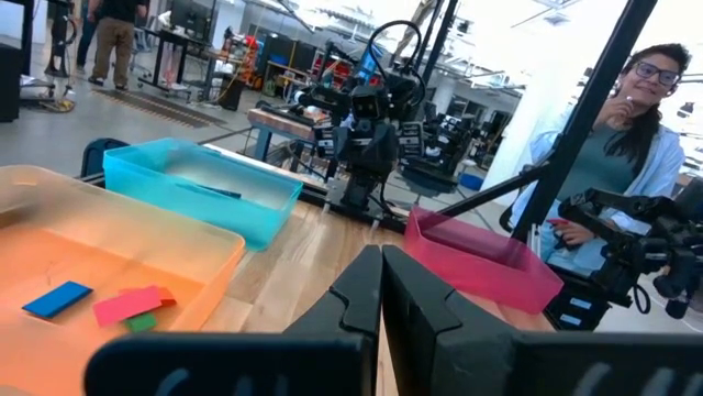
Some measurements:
[request] Between the point at (280, 213) and the point at (95, 89), which is nearer the lens?
[reply] the point at (280, 213)
[request] Based on this photo, what's the distance between the point at (63, 50) and the point at (280, 213) in meters?
[reply] 4.48 metres
[request] From the camera, how far is the point at (610, 69) in meters?
[reply] 0.64 metres
[request] quick q: the point at (478, 59) farther from cam than the point at (68, 316)?
[reply] yes
[request] Under 6 metres from the camera, the point at (107, 72)?
[reply] yes
